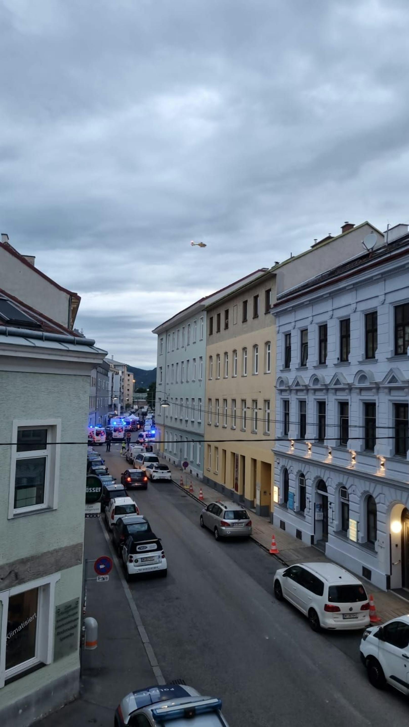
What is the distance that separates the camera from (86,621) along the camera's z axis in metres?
12.3

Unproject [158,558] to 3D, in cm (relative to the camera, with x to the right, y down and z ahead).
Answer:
(-162, 687, 1744)

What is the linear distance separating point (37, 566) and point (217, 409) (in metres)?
27.2

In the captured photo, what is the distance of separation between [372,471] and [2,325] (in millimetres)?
13572

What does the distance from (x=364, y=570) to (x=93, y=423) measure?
2375 inches

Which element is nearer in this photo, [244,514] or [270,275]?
[244,514]

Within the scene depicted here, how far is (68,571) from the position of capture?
33.3 feet

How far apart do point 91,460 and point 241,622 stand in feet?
89.3

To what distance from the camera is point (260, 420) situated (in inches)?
1110

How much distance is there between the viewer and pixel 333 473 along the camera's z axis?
20.2 metres

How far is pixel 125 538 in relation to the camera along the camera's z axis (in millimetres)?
19031

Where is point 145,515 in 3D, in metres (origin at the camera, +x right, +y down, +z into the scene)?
(-3.18, 8.17, 26.61)

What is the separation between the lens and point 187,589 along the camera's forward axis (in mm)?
16672

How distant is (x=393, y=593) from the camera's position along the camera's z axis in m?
16.6

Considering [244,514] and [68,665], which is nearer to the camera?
[68,665]

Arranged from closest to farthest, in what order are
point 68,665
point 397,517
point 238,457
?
point 68,665
point 397,517
point 238,457

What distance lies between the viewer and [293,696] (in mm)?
10656

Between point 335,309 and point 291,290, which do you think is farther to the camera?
point 291,290

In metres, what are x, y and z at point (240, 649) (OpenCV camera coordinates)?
(0.93, 7.29, 12.66)

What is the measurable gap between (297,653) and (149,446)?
4267cm

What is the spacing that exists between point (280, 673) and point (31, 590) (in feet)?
20.1

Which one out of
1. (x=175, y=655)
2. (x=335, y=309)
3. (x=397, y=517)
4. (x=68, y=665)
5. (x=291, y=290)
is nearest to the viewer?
(x=68, y=665)

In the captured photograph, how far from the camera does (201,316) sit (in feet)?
135
